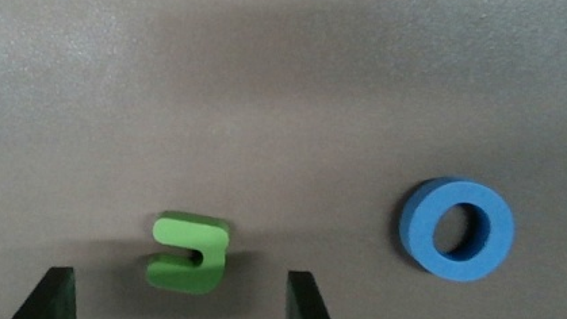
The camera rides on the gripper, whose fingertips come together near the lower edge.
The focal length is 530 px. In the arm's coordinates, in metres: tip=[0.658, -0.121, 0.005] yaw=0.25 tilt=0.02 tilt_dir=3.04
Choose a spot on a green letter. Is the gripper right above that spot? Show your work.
Green letter: pixel (213, 256)
Where the gripper would land: (182, 294)
Error right in the image ≈ 0.011 m
Error up in the image ≈ 0.016 m
Image right, in the arm's axes = (cos(yaw), sin(yaw)) = (cos(0.25), sin(0.25)) = (0.969, 0.247)
Image up, in the arm's axes = (-sin(yaw), cos(yaw)) = (-0.247, 0.969)
Move = error right × image right + error up × image up = 0.011 × (0.969, 0.247) + 0.016 × (-0.247, 0.969) = (0.007, 0.018) m
New position = tip + move = (0.658, -0.121) + (0.007, 0.018) = (0.665, -0.103) m
Length of the move = √(0.007² + 0.018²) = 0.019 m
Lined up (within 0.02 m)? 0.019 < 0.02, so yes
